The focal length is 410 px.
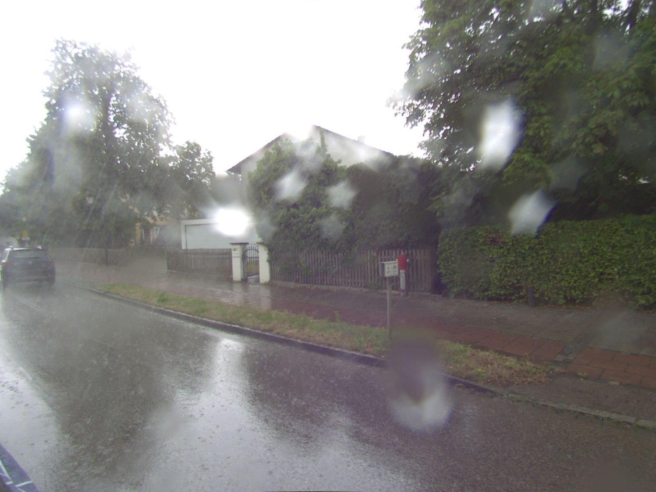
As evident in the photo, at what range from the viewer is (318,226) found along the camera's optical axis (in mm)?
11526

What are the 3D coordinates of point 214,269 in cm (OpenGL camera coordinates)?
(-435, -87, -1545)

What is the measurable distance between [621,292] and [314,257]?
7.24 meters

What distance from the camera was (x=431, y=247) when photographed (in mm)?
9950

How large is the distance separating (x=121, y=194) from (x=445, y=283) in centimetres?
2635

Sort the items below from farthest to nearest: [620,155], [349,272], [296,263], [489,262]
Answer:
[296,263] > [349,272] > [489,262] > [620,155]

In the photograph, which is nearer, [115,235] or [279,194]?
[279,194]

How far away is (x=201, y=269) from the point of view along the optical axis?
1611 cm

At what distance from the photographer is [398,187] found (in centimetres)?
982

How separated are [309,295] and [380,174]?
4.04 metres

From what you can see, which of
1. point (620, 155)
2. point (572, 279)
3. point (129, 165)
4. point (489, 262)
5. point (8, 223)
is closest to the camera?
point (620, 155)

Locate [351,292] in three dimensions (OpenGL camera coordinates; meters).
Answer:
(0.61, -1.20, -10.84)

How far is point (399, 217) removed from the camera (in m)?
9.93

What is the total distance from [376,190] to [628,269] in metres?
5.21

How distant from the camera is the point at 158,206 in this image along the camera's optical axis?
97.9 ft

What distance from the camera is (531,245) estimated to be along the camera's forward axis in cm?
808

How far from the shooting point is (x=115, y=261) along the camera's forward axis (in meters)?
23.2

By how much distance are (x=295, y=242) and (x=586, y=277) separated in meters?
7.36

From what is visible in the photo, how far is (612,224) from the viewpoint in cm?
731

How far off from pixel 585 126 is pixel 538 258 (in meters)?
2.61

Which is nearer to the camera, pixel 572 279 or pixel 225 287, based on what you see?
pixel 572 279

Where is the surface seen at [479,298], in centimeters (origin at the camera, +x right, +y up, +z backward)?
(327, -111, -900)

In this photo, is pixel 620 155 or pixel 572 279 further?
pixel 572 279
